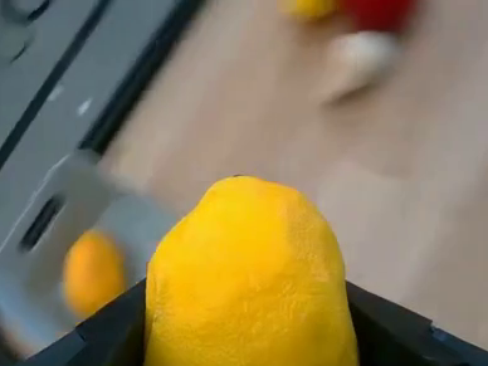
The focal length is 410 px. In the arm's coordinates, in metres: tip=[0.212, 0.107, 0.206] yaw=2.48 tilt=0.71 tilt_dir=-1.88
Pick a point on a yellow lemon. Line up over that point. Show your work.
Yellow lemon: at (247, 316)
Spot straight below the gripper: (237, 301)
Gap right in the image ~ 0.010 m
Gap up in the image ~ -0.008 m
Image right, in the arm's axes = (cos(yaw), sin(yaw)) = (cos(2.48), sin(2.48)) = (-0.789, 0.614)
Image up, in the arm's axes = (-sin(yaw), cos(yaw)) = (-0.614, -0.789)
Move = gap right * image right + gap up * image up = 0.010 * (-0.789, 0.614) + (-0.008) * (-0.614, -0.789) = (-0.003, 0.012) m
New position = tip + move = (0.212, 0.107) + (-0.003, 0.012) = (0.209, 0.119) m
Distance to move = sqrt((-0.003)**2 + 0.012**2) = 0.012 m
Lined up before the move (within 0.02 m)? 0.012 < 0.02, so yes
